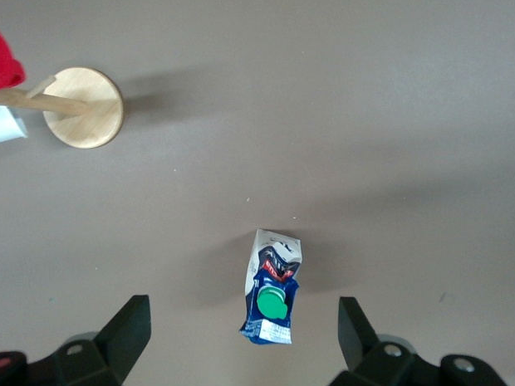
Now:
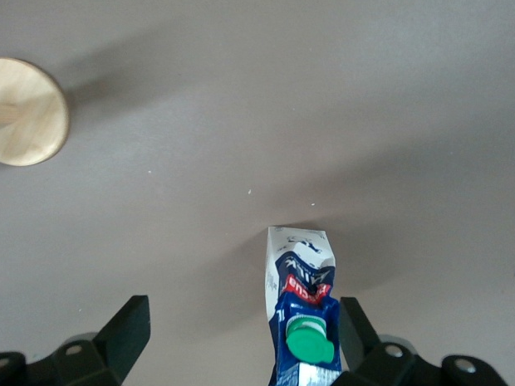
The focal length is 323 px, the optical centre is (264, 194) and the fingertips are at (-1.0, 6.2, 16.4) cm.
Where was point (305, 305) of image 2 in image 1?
[274, 280]
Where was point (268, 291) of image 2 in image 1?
[249, 275]
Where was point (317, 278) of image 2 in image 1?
[286, 267]
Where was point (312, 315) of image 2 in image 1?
[277, 287]
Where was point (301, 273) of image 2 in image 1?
[275, 261]
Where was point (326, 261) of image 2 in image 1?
[295, 258]
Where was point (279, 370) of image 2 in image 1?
[249, 320]
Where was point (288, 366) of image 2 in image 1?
[255, 318]
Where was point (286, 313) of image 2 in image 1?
[260, 283]
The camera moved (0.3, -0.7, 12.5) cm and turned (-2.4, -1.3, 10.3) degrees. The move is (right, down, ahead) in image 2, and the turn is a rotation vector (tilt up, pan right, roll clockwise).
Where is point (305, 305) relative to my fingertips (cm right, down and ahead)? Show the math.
In image 1: (274, 280)
Lens distortion: small
Corrected for the turn = (274, 280) rotated by (2.4, 1.3, -10.3) degrees = (295, 262)
Parallax in y = 262 - 305 = -43 px
Pixels from centre = 262 - 194 = 68 px
Depth = (focal length · move down - pixels from centre · move ahead) / parallax = (323 · (-0.7) - 68 · 12.5) / (-43) = (-226.1 - 850) / (-43) = -1076.1 / (-43) = 25.0 cm
Right of the camera = (x - centre x) · depth / focal length = (305 - 264) · 25.0 / 323 = 3.2 cm
Down from the camera = (y - centre y) · depth / focal length = (305 - 194) · 25.0 / 323 = 8.6 cm
Offset = (right, down, depth) - fingertips = (3.2, 8.6, 25.0) - (-1.0, 6.2, 16.4) = (4.2, 2.4, 8.6) cm
Between the fingers? no
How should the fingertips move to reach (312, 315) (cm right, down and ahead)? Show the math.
In image 1: (277, 287)
Lens distortion: small
Corrected for the turn = (277, 287) rotated by (2.4, 1.3, -10.3) degrees = (299, 268)
Parallax in y = 268 - 315 = -47 px
Pixels from centre = 268 - 194 = 74 px
Depth = (focal length · move down - pixels from centre · move ahead) / parallax = (323 · (-0.7) - 74 · 12.5) / (-47) = (-226.1 - 925) / (-47) = -1151.1 / (-47) = 24.5 cm
Right of the camera = (x - centre x) · depth / focal length = (312 - 264) · 24.5 / 323 = 3.6 cm
Down from the camera = (y - centre y) · depth / focal length = (315 - 194) · 24.5 / 323 = 9.2 cm
Offset = (right, down, depth) - fingertips = (3.6, 9.2, 24.5) - (-1.0, 6.2, 16.4) = (4.6, 3.0, 8.1) cm
Between the fingers? no
